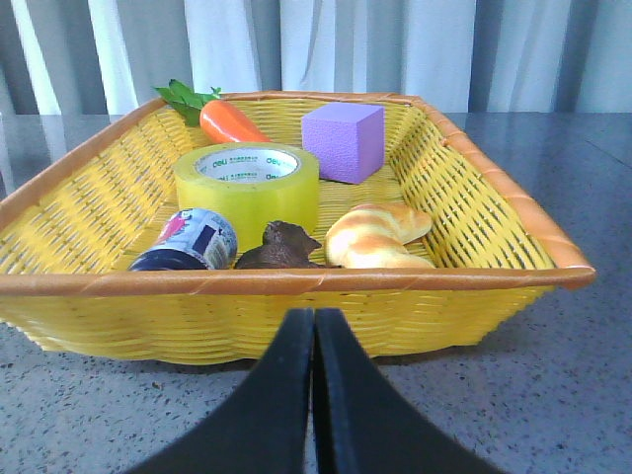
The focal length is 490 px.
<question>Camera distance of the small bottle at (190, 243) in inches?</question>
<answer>10.3 in.</answer>
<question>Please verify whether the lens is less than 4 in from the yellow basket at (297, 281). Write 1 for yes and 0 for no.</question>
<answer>0</answer>
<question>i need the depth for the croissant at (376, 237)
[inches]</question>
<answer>11.3 in.</answer>
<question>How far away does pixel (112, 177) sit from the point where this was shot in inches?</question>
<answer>14.5 in.</answer>
